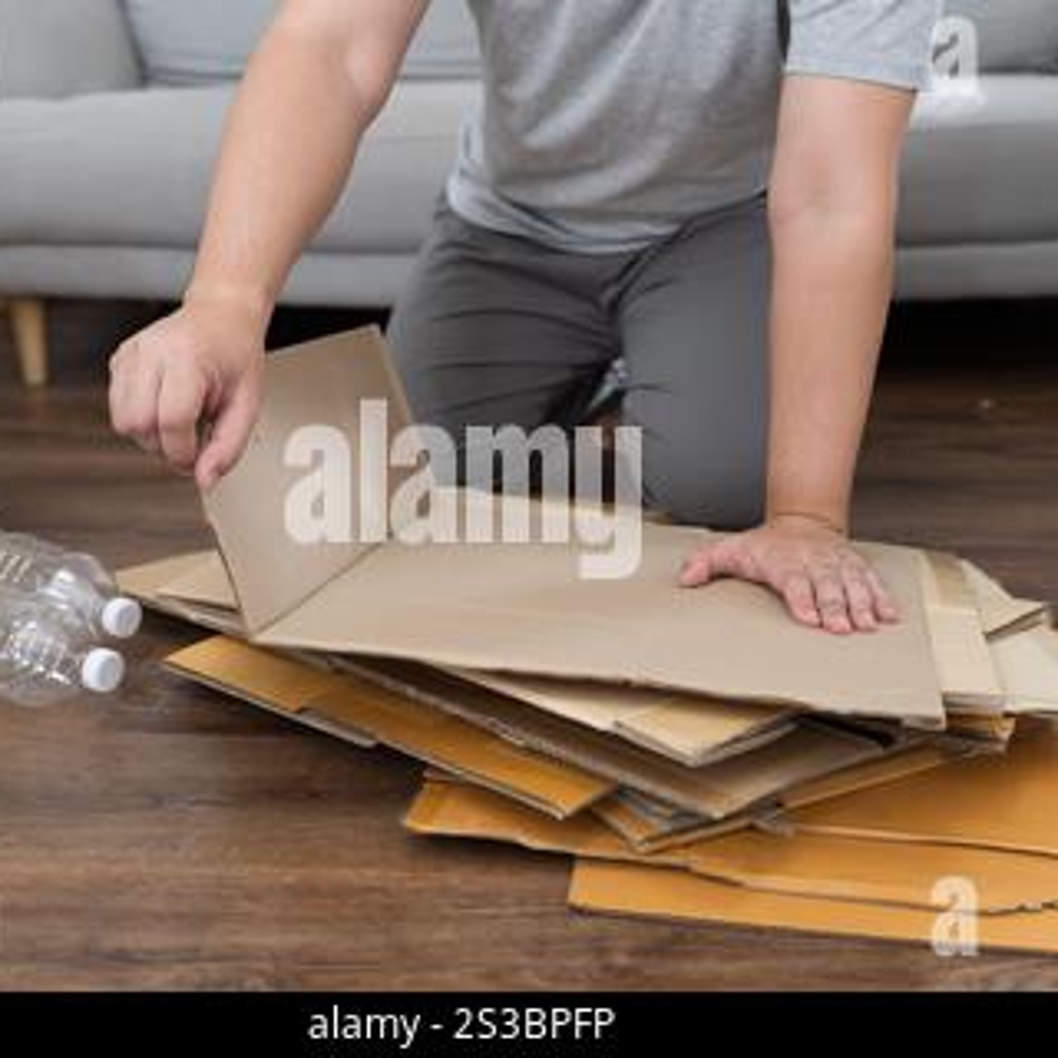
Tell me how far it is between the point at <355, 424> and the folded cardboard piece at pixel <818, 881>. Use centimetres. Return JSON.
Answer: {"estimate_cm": 52.4}
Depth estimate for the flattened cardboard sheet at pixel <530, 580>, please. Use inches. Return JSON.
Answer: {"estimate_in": 74.3}
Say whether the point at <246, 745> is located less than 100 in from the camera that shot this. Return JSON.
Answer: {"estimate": true}
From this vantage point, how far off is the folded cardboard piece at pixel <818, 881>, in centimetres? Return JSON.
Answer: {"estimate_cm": 167.8}
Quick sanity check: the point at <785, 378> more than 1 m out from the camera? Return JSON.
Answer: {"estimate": true}
